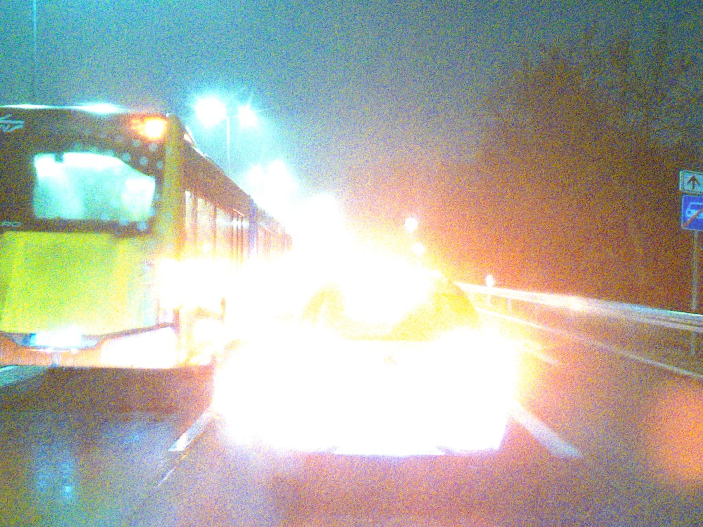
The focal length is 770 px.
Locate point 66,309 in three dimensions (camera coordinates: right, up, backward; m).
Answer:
(-2.94, -0.45, -8.06)

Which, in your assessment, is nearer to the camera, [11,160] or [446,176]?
[446,176]

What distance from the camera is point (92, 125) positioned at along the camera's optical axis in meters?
8.08

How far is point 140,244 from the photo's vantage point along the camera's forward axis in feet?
26.5

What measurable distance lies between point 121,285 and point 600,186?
905 inches

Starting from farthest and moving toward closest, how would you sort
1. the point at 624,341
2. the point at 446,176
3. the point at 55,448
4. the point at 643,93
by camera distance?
1. the point at 643,93
2. the point at 624,341
3. the point at 55,448
4. the point at 446,176

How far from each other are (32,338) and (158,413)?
1.49 meters

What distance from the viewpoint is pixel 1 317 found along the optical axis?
26.3 ft

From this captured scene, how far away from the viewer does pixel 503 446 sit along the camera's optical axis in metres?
5.06

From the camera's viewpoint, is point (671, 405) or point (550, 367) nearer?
point (671, 405)

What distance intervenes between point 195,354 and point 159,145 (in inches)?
92.7

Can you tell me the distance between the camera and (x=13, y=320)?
8.05 meters

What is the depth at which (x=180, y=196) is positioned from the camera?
8.17 metres

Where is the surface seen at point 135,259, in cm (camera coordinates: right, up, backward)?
(-224, 4, -808)

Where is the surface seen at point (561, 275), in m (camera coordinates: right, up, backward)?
(9.93, -0.55, -36.43)

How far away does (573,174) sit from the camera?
30.9 m

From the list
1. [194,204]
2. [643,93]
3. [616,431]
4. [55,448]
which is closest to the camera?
[616,431]

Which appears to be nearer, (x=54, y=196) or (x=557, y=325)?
(x=54, y=196)

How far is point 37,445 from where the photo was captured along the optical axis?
6594mm

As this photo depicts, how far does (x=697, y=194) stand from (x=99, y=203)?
1067 centimetres

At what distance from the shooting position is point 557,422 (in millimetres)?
7838

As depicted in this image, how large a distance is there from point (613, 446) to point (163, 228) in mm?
4842

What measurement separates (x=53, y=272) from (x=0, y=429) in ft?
5.15
